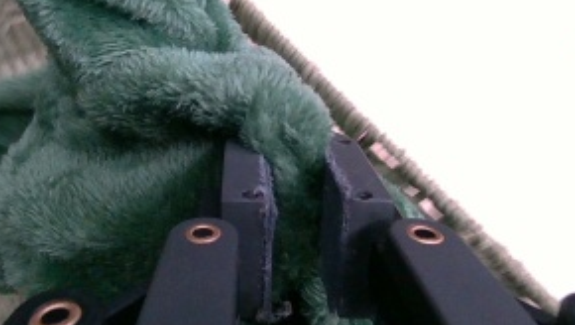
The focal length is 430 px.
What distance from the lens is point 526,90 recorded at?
417mm

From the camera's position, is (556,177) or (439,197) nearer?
(439,197)

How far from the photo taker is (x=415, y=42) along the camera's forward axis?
40.9 centimetres

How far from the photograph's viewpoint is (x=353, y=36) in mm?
387

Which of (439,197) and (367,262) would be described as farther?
(439,197)

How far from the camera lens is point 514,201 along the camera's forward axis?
34.0cm

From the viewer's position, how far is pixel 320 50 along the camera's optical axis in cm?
36.6

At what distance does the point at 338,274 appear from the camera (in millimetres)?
81

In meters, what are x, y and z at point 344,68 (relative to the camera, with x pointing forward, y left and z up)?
(0.362, -0.046, 0.079)

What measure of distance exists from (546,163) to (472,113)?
0.07 m

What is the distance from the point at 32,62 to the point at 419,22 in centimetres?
34.5

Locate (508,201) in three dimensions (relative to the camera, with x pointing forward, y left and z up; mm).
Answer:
(338, -164, -28)

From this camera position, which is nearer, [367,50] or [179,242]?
[179,242]

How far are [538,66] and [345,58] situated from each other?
21.2cm

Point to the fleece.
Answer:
(157,129)

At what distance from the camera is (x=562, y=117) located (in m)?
0.41

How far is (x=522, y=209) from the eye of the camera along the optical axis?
1.111ft

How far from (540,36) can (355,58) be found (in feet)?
0.78
